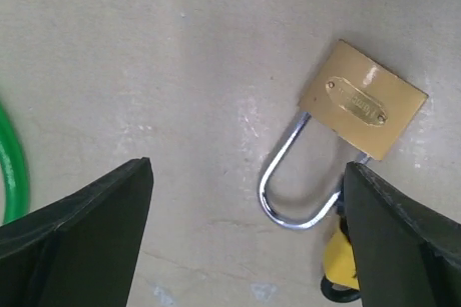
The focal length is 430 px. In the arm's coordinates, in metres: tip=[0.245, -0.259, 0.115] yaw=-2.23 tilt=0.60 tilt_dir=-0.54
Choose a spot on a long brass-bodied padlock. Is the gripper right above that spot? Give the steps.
Long brass-bodied padlock: at (358, 98)
Spot straight below the gripper: (268, 94)
Error right in the picture ≈ 0.050 m
Error up in the picture ≈ 0.004 m
Picture right, in the arm's axes = (cos(yaw), sin(yaw)) = (cos(-2.23), sin(-2.23)) = (-0.612, -0.790)
Picture up, in the arm's axes = (-sin(yaw), cos(yaw)) = (0.790, -0.612)
Move = error right × picture right + error up × picture up = 0.050 × (-0.612, -0.790) + 0.004 × (0.790, -0.612) = (-0.027, -0.042) m
New position = tip + move = (0.245, -0.259) + (-0.027, -0.042) = (0.218, -0.301) m
Length of the move = √((-0.027)² + (-0.042)²) = 0.050 m
Lined up (within 0.02 m)? 0.050 ≥ 0.02, so no
